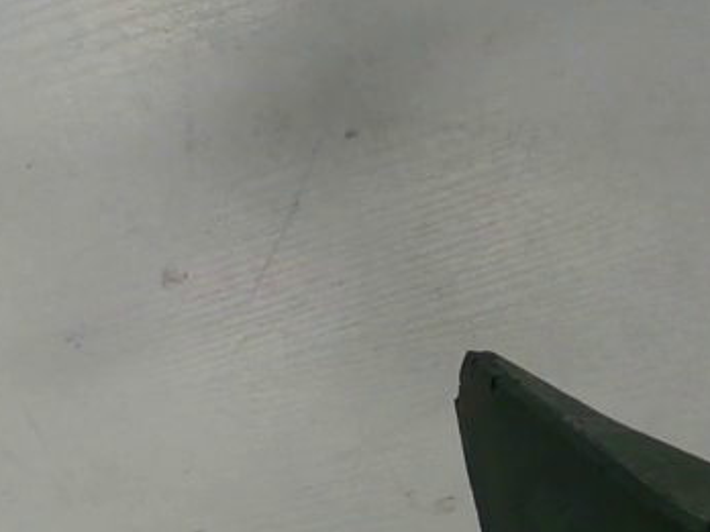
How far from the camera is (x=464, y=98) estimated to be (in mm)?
260

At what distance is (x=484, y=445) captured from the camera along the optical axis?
138 mm

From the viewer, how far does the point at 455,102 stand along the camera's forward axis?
0.260 meters

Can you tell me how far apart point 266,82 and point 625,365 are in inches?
5.57

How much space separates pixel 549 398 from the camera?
4.73 inches

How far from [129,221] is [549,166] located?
0.127 m

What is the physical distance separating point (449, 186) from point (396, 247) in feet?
0.080

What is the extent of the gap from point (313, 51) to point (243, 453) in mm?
136

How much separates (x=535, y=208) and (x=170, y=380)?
12.8 cm

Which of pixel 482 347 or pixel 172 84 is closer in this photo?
pixel 172 84

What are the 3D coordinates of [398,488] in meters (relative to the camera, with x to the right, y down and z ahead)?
(0.014, 0.075, 0.304)

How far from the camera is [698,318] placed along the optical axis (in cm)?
28.3

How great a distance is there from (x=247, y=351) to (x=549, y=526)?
7.30 inches

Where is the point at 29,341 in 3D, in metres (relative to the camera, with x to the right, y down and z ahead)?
(-0.109, 0.025, 0.285)

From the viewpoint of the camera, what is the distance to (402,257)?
276 millimetres

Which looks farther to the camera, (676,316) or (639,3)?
(676,316)

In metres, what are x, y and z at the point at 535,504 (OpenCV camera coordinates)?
(0.022, 0.030, 0.115)

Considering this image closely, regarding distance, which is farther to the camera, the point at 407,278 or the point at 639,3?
the point at 407,278

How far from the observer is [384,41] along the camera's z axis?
0.254m

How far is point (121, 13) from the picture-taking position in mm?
249

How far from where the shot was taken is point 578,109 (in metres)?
0.261
